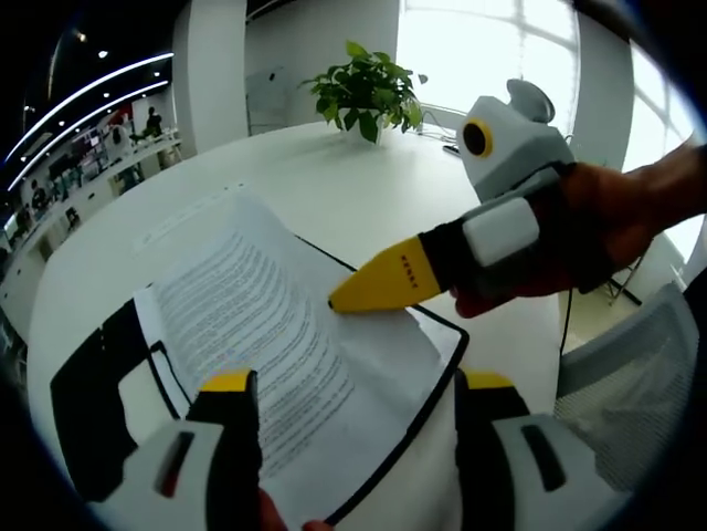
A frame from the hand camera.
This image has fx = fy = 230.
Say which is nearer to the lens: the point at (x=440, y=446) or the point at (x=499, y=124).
point at (x=499, y=124)
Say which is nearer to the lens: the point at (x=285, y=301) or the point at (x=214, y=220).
point at (x=285, y=301)
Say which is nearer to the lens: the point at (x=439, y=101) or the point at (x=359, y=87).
point at (x=359, y=87)
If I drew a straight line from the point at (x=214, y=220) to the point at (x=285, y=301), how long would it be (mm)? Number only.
225
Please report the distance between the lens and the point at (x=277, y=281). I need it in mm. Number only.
225
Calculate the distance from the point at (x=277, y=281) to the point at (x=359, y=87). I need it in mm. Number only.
651
